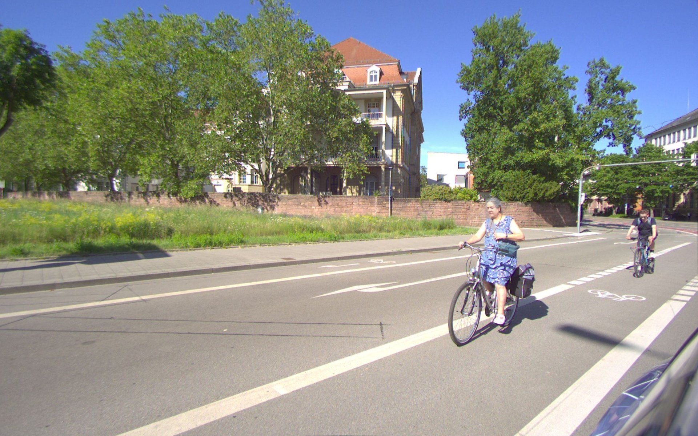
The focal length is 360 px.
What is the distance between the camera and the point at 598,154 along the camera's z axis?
33241 millimetres

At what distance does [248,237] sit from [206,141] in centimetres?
1778

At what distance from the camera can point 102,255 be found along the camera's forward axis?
963cm

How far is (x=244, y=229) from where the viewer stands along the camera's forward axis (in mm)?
14412

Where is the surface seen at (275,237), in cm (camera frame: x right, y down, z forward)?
(-267, 88, 1397)

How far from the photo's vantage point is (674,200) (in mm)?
77613

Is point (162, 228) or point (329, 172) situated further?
point (329, 172)

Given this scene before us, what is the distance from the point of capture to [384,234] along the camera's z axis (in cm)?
1749

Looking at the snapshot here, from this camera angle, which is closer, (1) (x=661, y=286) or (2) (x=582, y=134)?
(1) (x=661, y=286)

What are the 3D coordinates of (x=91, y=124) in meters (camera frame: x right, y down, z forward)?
(-22.82, -7.75, 32.54)

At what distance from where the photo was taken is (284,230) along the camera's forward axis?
50.9 ft

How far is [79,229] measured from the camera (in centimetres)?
1101

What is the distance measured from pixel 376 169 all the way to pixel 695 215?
227 ft

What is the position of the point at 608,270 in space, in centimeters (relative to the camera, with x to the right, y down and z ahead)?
(706, 146, 966)

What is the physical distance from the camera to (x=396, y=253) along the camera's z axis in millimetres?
13137

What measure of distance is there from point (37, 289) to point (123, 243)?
12.3 feet

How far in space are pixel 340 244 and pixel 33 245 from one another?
9.41 m

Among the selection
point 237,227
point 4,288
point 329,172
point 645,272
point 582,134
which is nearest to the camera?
point 4,288

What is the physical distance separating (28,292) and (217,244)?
18.8 feet

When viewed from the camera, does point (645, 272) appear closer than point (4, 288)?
No

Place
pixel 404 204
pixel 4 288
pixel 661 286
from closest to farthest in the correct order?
pixel 4 288
pixel 661 286
pixel 404 204

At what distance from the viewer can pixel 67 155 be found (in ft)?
140

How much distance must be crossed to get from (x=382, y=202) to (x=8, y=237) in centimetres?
2448
